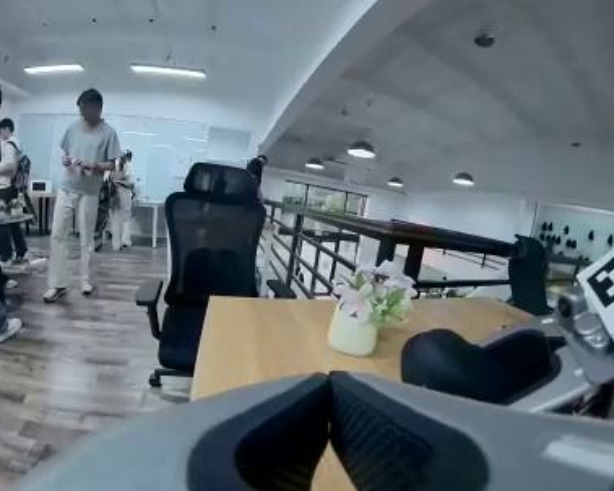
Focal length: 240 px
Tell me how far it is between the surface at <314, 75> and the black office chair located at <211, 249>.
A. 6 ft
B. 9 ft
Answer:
A
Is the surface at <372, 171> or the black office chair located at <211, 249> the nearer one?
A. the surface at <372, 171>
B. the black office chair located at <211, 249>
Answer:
B
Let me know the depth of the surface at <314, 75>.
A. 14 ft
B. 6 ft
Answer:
B
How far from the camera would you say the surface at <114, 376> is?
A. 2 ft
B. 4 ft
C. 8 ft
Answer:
B
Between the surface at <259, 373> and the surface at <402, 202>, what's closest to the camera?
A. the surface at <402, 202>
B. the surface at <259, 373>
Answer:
B
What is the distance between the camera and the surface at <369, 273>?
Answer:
2 ft
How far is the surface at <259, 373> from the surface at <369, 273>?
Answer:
1 ft
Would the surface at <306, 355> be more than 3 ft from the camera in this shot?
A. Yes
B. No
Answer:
B
